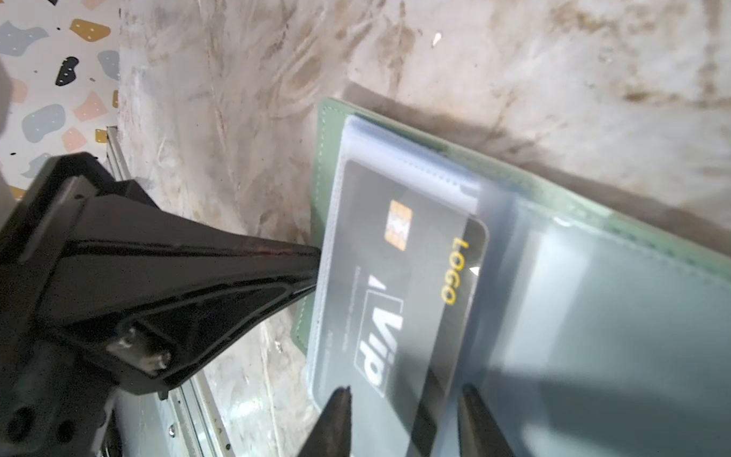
For this image, determine the depth of point (276, 97).
=> 0.18m
which is deeper point (73, 7) or point (693, 311)
=> point (73, 7)
Tell me how far into the scene point (419, 166) sits, measured from the camera.
=> 0.09m
From this vantage point, how far off is point (28, 402)?
=> 0.11m
Which is the closer of the two, point (362, 130) or point (565, 259)?
=> point (565, 259)
